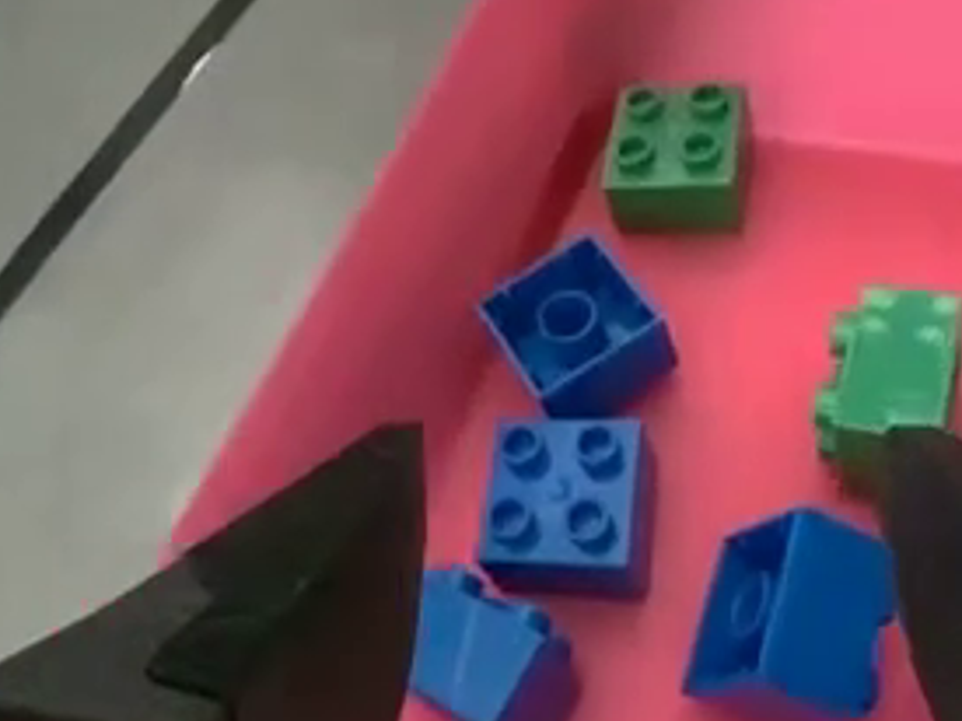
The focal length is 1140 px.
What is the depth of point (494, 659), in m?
0.20
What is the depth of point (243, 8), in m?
1.86
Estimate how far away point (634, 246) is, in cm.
28.5
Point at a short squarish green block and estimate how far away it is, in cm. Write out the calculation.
Pixel: (673, 183)
Edge pixels: (606, 157), (746, 157)
Apparent span = 746 - 606 = 140 px
True span ≈ 3.3 cm
Distance = focal length * true span / apparent span = 1140 * 3.3 / 140 = 26.9 cm
